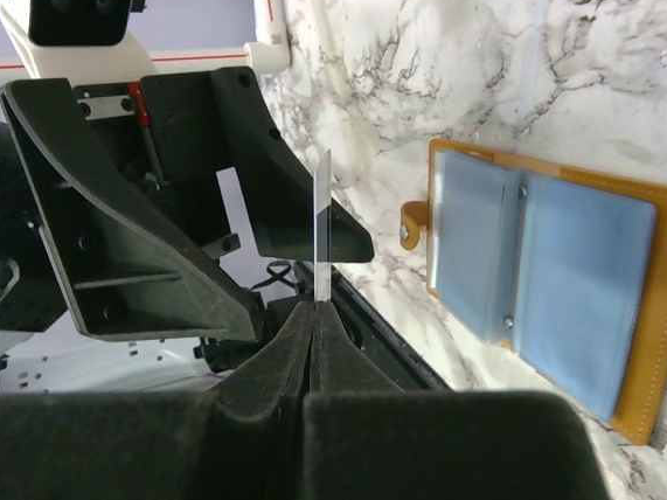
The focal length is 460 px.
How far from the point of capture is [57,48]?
0.191 m

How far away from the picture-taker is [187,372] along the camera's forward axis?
0.471 m

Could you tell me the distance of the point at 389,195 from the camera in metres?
0.352

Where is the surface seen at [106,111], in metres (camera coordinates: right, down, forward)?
(-0.095, -0.058, 0.192)

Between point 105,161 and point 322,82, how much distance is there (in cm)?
30.8

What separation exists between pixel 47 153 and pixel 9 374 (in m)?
0.383

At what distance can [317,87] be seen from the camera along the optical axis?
0.451 metres

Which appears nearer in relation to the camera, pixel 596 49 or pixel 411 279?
pixel 596 49

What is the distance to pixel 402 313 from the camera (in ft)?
1.214

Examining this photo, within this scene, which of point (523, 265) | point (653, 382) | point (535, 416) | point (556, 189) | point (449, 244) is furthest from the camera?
point (449, 244)

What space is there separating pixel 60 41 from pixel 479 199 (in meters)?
0.204

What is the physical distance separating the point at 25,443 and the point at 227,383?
0.051m

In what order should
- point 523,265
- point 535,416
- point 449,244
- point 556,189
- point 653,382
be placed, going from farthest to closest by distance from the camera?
point 449,244
point 523,265
point 556,189
point 653,382
point 535,416

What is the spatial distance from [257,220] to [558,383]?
167 millimetres

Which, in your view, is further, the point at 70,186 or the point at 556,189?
the point at 556,189

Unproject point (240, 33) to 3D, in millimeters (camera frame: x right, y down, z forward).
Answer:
(-137, -318, 669)

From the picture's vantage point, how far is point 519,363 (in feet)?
0.811

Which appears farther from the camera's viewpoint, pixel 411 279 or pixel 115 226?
pixel 411 279

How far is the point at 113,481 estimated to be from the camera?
0.030 metres

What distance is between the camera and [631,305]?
0.168 meters

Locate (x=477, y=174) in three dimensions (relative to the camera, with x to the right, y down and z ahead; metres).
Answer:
(0.073, -0.038, 0.233)

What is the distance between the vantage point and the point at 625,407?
7.19 inches

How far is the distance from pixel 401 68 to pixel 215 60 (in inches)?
9.84
